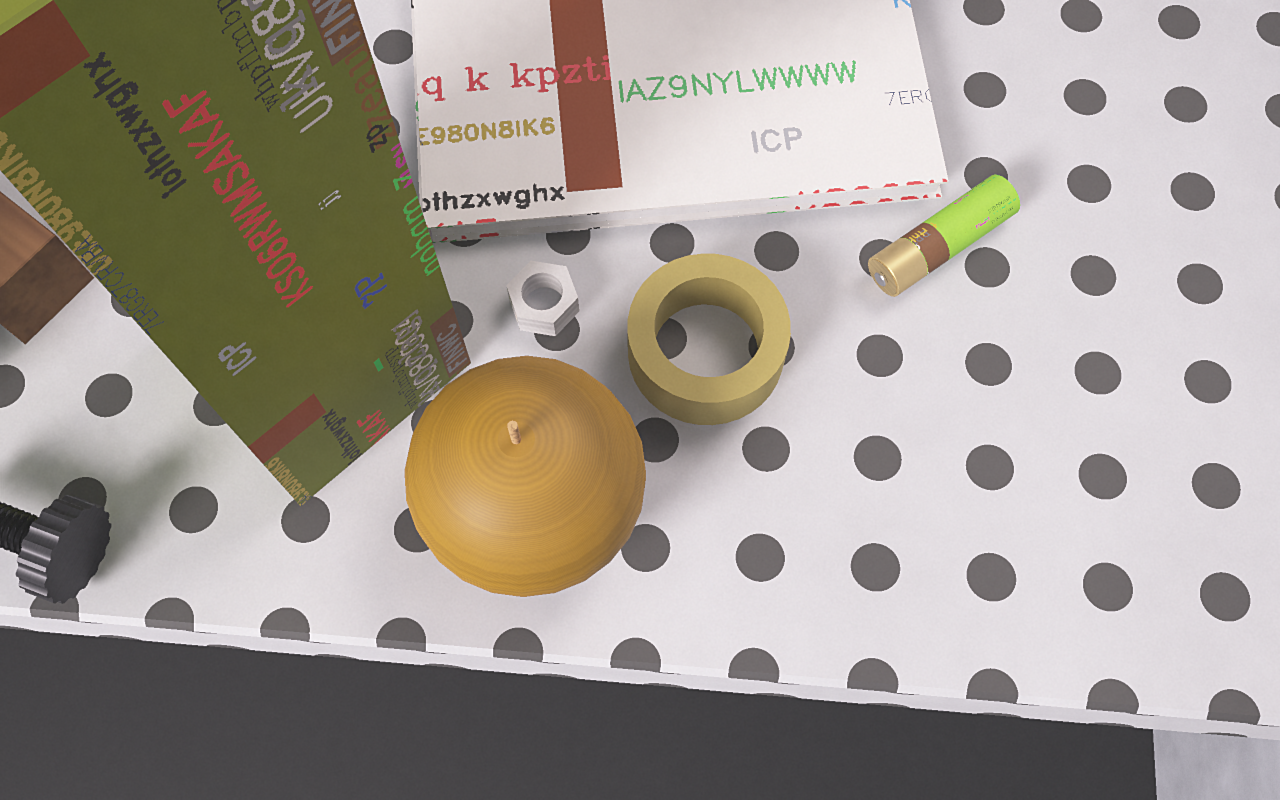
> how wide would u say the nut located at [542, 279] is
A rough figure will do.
2 centimetres
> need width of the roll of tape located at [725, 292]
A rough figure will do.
5 centimetres
